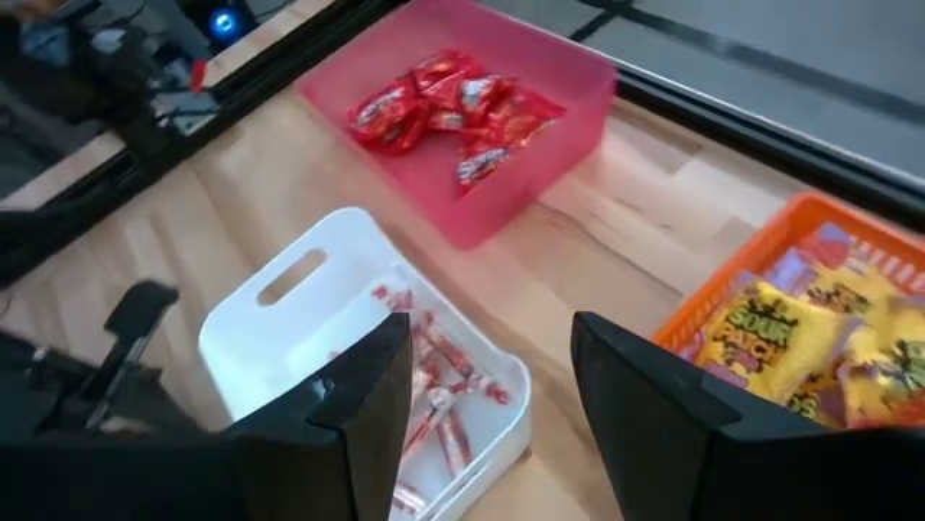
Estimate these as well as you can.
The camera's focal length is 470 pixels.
The yellow wrapper near (775, 335) left of the gripper? Write 1 for yes and 0 for no. Answer: 0
How far is the yellow wrapper near (775, 335) in front of your fingers, counting only the direction they point? Report lengths in centimeters. Digits only. Answer: 10.6
Determine how far the end effector tips are from the orange bin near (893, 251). Report lengths in centimeters. Digits only. Answer: 26.2
